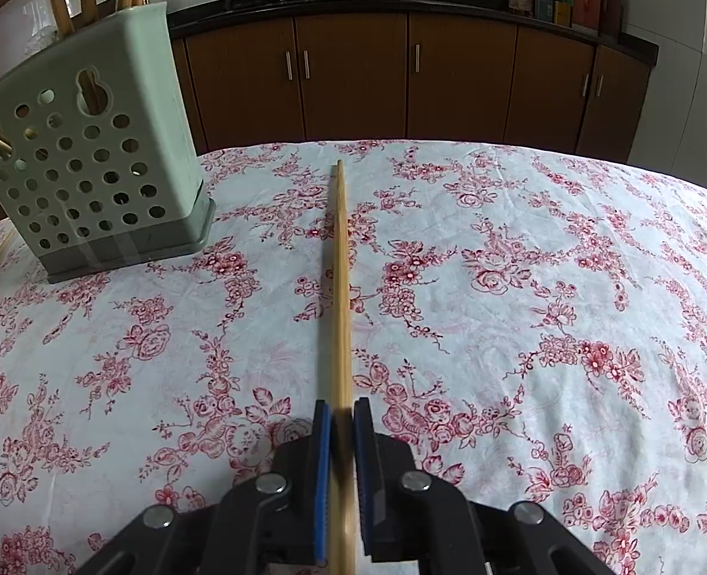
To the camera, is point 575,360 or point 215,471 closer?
point 215,471

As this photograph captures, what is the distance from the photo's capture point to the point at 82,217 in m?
0.166

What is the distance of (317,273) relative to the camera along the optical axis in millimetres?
183

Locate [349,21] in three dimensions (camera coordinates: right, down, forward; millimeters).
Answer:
(-3, -896, 983)

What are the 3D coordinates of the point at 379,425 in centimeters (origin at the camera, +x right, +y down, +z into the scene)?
(1.0, 5.0, 12.5)

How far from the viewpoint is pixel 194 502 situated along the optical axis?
4.01 inches

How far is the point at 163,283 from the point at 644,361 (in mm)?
259

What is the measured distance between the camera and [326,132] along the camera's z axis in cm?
128.4

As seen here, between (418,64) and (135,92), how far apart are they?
49.41 inches

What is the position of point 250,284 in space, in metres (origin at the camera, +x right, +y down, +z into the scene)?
(-0.052, -0.002, 0.179)

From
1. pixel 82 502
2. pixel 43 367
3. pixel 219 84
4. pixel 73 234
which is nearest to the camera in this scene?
pixel 82 502

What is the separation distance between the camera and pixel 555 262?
190 millimetres

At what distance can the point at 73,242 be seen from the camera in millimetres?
177

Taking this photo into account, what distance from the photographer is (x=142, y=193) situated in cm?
16.9

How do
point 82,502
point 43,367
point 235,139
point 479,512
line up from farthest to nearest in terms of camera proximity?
point 235,139
point 43,367
point 82,502
point 479,512

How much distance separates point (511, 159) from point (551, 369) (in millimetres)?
217

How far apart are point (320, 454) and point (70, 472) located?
0.386 feet

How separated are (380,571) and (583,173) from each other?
1.158ft

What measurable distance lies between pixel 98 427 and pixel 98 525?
44 millimetres

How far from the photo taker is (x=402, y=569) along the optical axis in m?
0.087

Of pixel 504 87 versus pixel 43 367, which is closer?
pixel 43 367

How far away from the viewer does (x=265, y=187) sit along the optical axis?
24.9 centimetres

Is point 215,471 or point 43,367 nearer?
point 215,471
